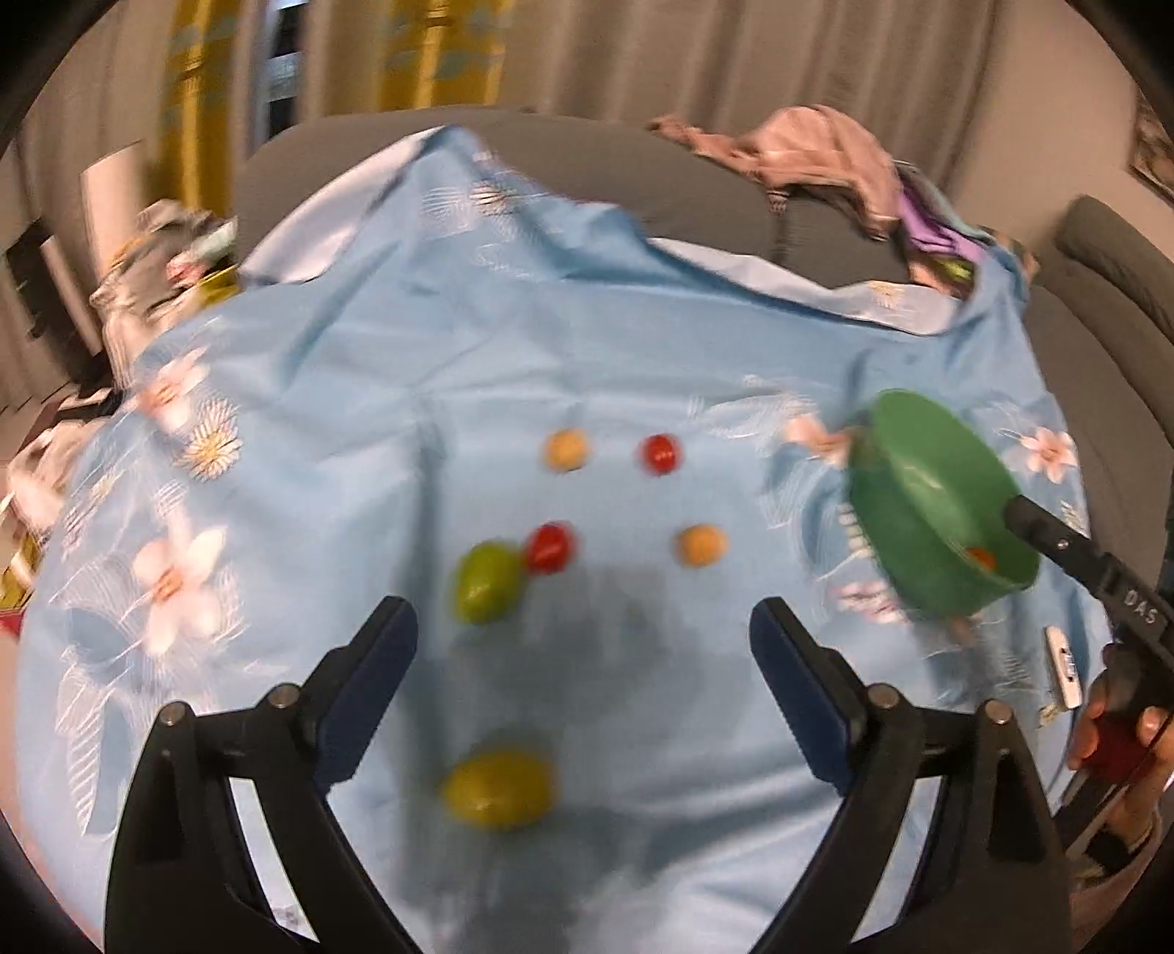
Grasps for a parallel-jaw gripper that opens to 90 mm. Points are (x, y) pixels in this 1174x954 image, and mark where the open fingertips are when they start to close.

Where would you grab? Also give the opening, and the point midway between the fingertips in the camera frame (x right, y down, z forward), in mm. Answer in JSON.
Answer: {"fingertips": [[440, 572], [537, 609]], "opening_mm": 54, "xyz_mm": [-51, 56, 219]}

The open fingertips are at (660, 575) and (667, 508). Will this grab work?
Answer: No

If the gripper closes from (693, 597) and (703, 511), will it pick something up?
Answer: Yes

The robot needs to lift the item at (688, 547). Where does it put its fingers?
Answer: [[644, 539], [748, 561]]

